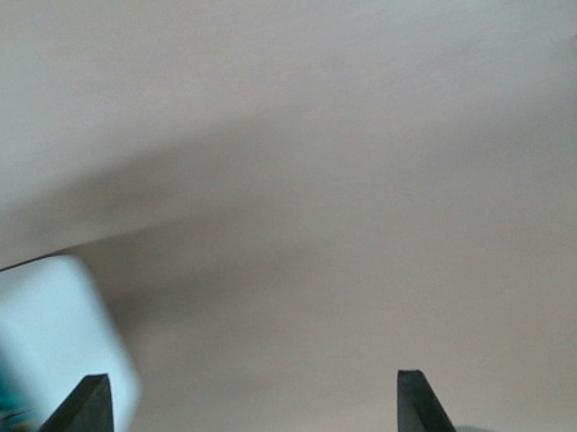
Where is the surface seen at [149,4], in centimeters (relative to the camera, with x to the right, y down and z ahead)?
(-9.4, -14.3, 32.8)

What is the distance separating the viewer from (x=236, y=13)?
13.00 inches

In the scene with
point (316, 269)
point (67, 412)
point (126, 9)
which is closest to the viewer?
point (67, 412)

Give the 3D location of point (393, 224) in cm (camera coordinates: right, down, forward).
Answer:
(8.0, 0.6, 37.8)

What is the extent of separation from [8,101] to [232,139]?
16.1 cm

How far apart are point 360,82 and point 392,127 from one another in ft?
0.13

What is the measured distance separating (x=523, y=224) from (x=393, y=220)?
10.1cm

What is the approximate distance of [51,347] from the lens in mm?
323

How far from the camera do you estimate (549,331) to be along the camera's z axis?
1.340 ft

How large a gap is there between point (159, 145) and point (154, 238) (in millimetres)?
72

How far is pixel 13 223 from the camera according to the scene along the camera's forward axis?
1.227 feet

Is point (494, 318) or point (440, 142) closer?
point (440, 142)

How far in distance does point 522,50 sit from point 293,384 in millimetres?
313

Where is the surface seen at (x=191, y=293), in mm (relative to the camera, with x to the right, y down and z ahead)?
(-77, 61, 393)

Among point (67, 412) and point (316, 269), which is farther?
point (316, 269)

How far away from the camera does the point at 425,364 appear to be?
0.42 meters

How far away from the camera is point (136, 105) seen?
1.142 ft

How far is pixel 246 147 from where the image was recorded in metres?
0.36

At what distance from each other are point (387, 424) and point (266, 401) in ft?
0.35

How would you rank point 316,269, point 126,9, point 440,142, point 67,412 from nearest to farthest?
point 67,412
point 126,9
point 440,142
point 316,269

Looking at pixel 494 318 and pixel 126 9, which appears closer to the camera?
pixel 126 9

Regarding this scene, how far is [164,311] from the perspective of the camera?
1.307 ft

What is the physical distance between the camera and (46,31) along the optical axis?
1.090ft
